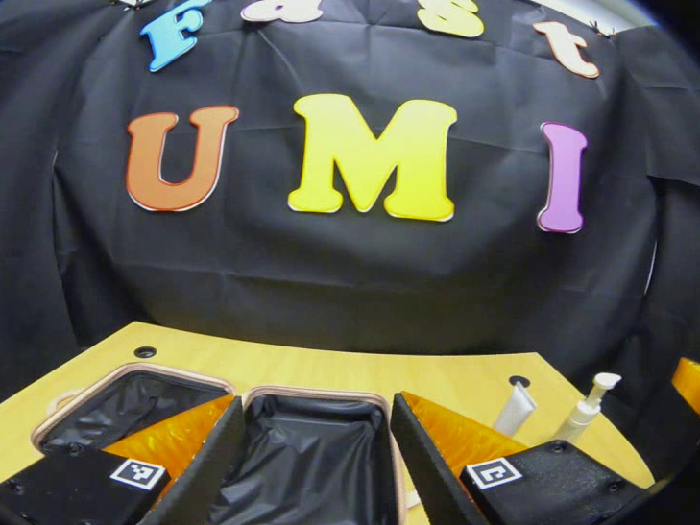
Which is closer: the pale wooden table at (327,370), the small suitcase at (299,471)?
The small suitcase
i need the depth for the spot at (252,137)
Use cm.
55.8cm
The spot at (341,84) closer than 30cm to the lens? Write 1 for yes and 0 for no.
0
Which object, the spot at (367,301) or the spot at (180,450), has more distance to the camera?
The spot at (367,301)
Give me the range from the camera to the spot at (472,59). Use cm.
52.0cm
